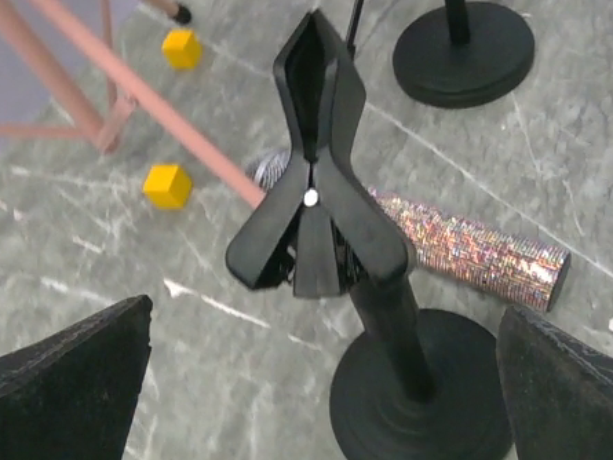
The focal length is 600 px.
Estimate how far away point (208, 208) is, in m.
0.47
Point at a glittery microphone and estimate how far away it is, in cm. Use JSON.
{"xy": [513, 266], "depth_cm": 34.3}
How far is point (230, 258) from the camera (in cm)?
16.7
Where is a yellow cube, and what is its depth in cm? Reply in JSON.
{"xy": [167, 181], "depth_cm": 46.6}
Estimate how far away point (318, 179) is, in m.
0.16
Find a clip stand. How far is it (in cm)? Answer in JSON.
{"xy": [415, 401], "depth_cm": 33.3}
